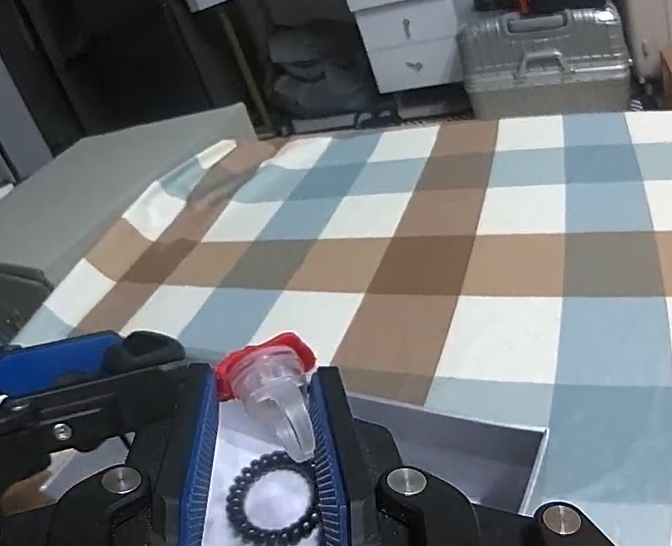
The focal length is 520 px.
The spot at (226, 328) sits 35.2 cm from the camera.
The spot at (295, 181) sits 51.4 cm from the camera.
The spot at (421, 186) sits 42.8 cm from the camera.
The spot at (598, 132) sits 41.1 cm from the camera.
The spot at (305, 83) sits 187.7 cm from the camera.
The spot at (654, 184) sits 33.0 cm from the camera.
